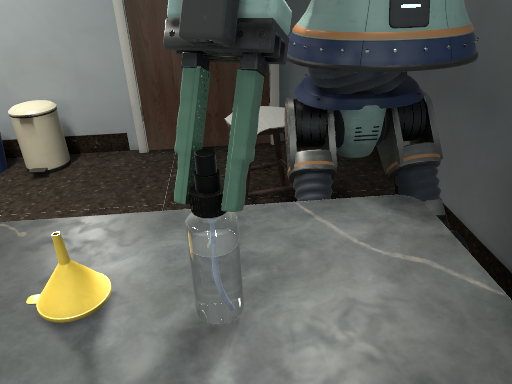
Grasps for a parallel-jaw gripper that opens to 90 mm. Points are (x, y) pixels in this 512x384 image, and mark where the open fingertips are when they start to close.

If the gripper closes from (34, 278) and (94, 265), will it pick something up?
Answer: Yes

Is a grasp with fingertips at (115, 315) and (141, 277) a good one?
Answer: No

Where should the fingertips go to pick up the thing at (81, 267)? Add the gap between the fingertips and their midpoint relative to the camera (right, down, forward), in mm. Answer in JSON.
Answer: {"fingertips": [[34, 273], [95, 258]], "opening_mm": 48, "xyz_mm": [-163, 64, 355]}

